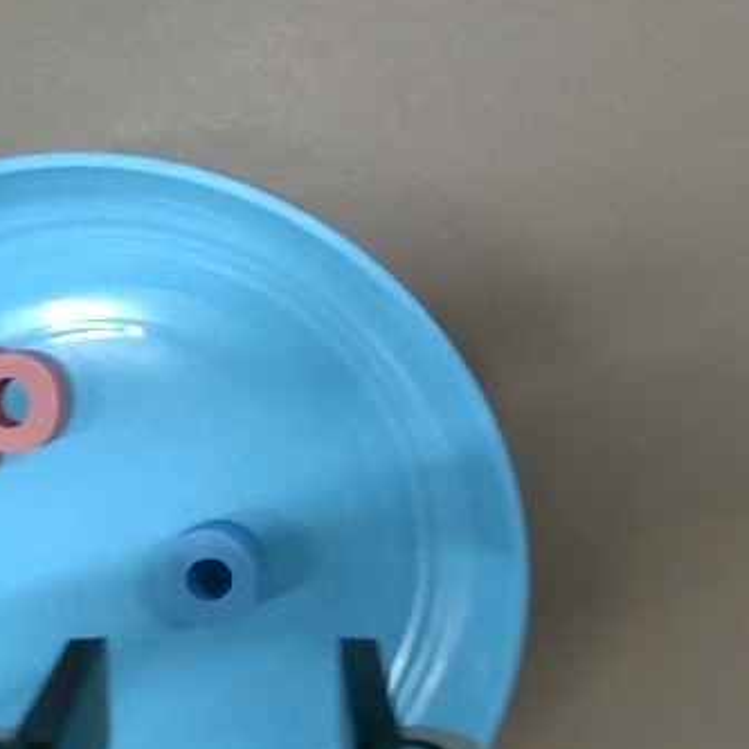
Question: How should I move — left/right, up/down — so the gripper aims at the blue plate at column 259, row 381? Write numbers in words.
Answer: Seven millimetres to the right, fifty-three millimetres up

Question: What's the camera's distance to the blue plate? Write numbers in words.
Answer: Two hundred six millimetres

